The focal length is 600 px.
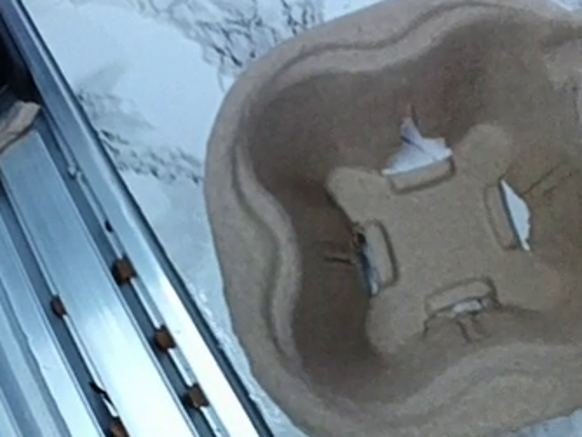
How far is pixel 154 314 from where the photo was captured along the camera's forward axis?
19.2 cm

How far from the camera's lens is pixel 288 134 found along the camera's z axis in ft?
0.518

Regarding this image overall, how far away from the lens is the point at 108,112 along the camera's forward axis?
0.679 ft

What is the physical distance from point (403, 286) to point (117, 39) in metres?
0.138

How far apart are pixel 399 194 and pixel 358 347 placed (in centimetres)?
4.7

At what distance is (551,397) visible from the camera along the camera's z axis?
0.385 feet

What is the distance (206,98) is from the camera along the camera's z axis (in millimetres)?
200

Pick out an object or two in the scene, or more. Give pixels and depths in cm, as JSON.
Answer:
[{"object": "pulp carrier", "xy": [471, 249], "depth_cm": 16.7}]

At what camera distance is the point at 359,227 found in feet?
0.571

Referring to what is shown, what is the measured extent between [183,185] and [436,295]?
0.087m

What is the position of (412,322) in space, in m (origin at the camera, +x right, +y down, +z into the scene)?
(0.034, 0.029, 0.166)

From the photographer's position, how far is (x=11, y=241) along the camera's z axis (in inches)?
8.13

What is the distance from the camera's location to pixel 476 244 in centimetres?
16.7

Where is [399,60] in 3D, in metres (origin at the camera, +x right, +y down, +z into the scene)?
(0.027, -0.039, 0.144)

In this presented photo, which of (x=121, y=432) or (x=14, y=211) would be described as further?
(x=14, y=211)

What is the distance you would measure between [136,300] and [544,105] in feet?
0.457

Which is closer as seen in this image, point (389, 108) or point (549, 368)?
point (549, 368)
